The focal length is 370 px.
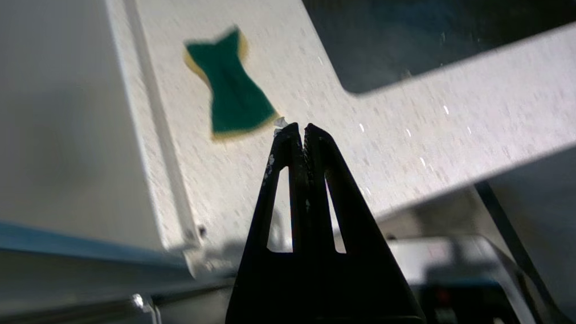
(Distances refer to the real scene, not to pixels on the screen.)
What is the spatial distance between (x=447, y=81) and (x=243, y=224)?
20.9 centimetres

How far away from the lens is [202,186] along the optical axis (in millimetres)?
299

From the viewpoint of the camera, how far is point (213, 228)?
28.8 cm

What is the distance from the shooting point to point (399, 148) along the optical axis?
30.4cm

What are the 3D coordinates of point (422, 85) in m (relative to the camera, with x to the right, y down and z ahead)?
(0.114, -0.065, 0.320)

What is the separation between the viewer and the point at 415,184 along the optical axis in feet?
0.974

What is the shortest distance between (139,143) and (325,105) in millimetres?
151

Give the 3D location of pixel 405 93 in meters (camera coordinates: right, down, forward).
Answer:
(0.099, -0.058, 0.317)

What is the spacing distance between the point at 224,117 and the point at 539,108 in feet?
0.863

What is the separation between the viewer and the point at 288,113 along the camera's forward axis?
0.311 meters

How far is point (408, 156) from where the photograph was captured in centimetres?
30.2

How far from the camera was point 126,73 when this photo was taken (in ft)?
0.920

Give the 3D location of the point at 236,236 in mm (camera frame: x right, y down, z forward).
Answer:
(-40, 57, 286)

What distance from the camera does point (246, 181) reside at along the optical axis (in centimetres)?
29.8

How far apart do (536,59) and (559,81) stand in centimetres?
2.6

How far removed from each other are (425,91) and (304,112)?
104 millimetres

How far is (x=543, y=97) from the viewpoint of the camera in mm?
317

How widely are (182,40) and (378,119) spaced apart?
19.5 centimetres
